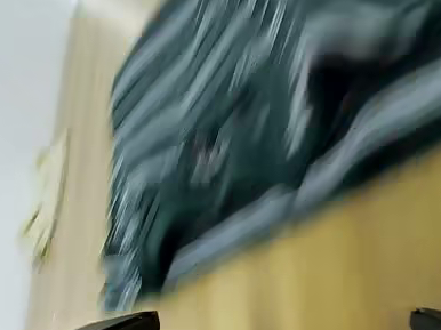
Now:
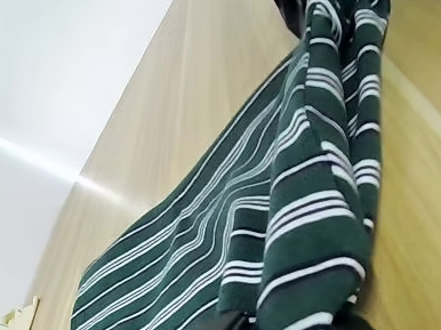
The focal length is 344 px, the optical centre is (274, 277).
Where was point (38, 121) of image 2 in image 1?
out of view
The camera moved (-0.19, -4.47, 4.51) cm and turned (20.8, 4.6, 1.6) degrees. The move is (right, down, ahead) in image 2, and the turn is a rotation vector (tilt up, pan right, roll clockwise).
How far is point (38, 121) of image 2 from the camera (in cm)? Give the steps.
In image 1: out of view, so can't triangulate
Estimated depth: about 75.0 cm
